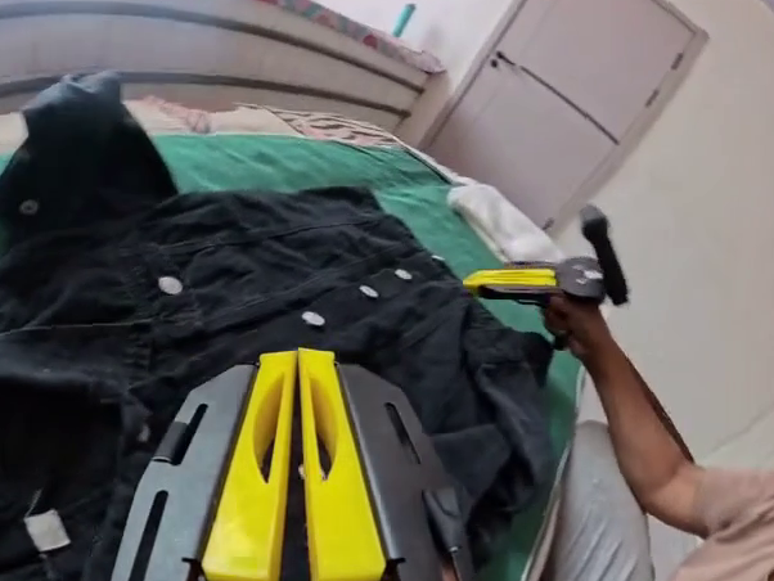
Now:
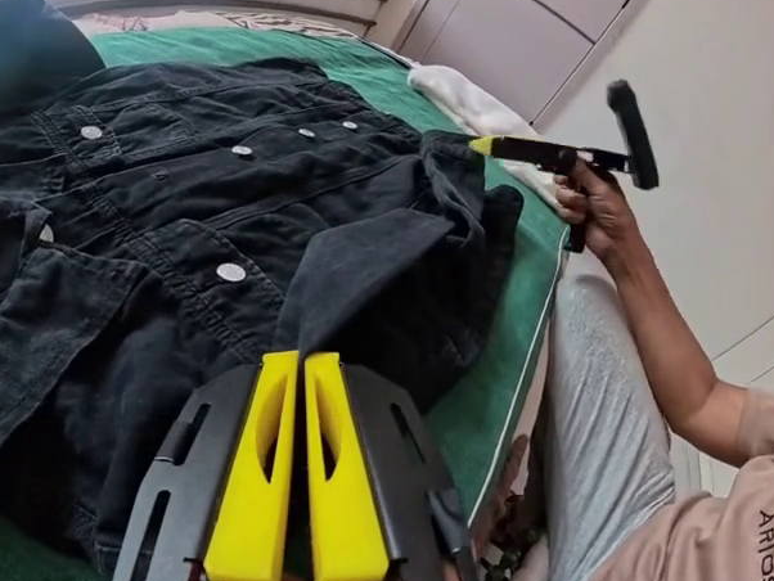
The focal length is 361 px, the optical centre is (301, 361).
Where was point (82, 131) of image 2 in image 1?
[161, 283]
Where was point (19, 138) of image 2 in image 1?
[100, 288]
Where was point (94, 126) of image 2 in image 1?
[172, 277]
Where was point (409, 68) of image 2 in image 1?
[450, 184]
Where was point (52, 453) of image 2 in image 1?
out of view
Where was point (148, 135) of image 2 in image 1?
[223, 290]
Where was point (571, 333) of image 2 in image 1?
[583, 483]
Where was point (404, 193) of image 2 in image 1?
[455, 363]
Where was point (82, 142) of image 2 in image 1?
[162, 297]
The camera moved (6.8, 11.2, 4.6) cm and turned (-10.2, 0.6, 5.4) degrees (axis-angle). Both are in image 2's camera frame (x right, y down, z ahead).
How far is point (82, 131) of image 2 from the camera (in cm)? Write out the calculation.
In image 1: (161, 283)
Lens distortion: too large to triangulate
Depth ≈ 29.6 cm
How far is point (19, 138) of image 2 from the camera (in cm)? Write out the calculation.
In image 1: (100, 288)
Lens distortion: too large to triangulate
Depth ≈ 24.7 cm
